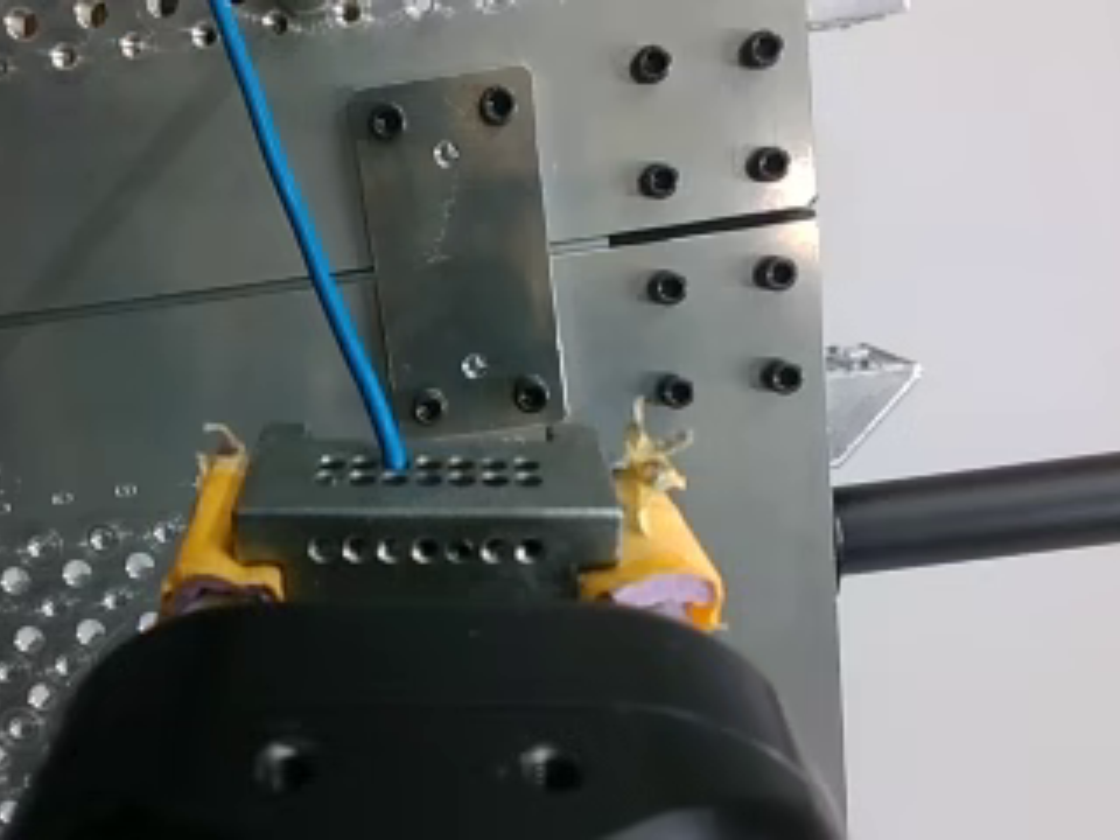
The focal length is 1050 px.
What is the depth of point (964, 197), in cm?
34.0
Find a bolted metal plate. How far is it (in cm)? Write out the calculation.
Location: (460, 246)
Endpoints: (439, 82), (488, 429)
Apparent size = sqrt((488 - 439)^2 + (429 - 82)^2) = 350 px
Physical size: about 9.8 cm
Distance from the camera = focal length * physical size / apparent size = 1050 * 9.8 / 350 = 29.4 cm
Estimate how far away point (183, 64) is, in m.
0.29
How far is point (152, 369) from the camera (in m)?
0.32
